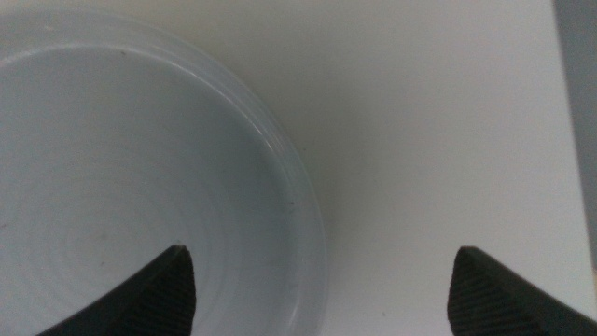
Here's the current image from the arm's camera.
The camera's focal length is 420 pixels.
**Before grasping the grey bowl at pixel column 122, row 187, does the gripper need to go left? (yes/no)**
yes

